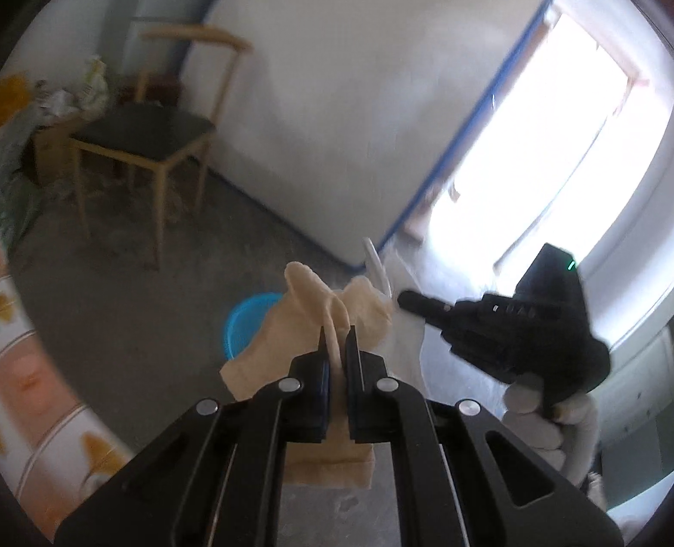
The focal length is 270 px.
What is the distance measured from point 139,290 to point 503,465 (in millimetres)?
878

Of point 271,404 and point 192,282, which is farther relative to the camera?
point 192,282

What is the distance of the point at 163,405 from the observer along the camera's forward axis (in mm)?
485

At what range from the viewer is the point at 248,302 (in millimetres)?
559

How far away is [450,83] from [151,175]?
1330 mm

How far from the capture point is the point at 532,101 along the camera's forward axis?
1344 millimetres

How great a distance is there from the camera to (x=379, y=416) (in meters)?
0.069

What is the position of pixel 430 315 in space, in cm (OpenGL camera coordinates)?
(7.3, -3.3, -19.6)

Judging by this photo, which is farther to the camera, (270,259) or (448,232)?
(448,232)

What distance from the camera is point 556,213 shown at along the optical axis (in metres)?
1.564

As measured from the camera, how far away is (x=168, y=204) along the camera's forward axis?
3.004 feet

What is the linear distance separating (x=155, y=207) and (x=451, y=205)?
112.66 inches

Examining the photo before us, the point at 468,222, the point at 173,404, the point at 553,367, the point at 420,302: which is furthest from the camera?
the point at 468,222

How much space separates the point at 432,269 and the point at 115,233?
1613 millimetres

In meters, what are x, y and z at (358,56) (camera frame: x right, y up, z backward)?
(0.078, 0.802, -0.730)

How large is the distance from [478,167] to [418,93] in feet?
5.195

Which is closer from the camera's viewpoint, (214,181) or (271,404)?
(271,404)

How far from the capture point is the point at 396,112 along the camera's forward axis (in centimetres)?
80.3

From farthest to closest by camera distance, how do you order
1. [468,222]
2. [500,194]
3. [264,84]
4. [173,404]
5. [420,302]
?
[468,222] → [500,194] → [264,84] → [173,404] → [420,302]

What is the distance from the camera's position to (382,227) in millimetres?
1037

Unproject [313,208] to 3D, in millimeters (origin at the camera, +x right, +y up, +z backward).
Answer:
(-99, 273, -1092)

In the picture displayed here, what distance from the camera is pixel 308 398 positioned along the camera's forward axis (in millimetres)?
74
